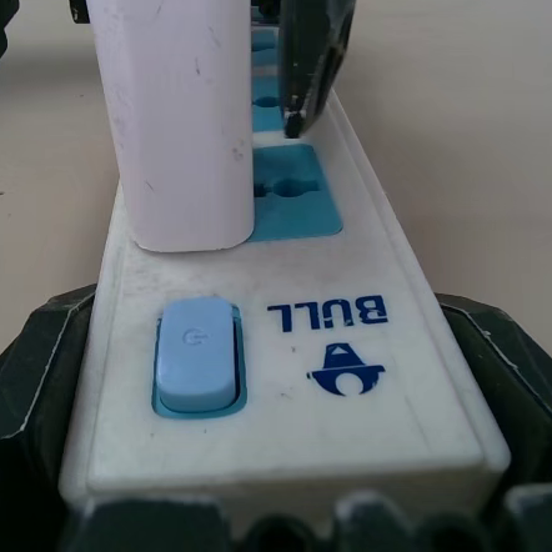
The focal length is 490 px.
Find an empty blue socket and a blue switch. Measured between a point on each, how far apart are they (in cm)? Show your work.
Empty blue socket: at (292, 192), depth ≈ 10.6 cm
Blue switch: at (195, 356), depth ≈ 7.0 cm
Difference across the image ≈ 3.4 cm
Depth difference = 10.6 − 7.0 = 3.6 cm
Straight-line distance = √(difference across the image² + depth difference²) = √(3.4² + 3.6²) = 5.0 cm
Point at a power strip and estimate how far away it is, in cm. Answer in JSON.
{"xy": [361, 417], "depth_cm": 6.5}
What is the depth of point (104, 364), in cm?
7.2
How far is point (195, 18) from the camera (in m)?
0.069
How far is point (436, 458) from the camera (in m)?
0.060
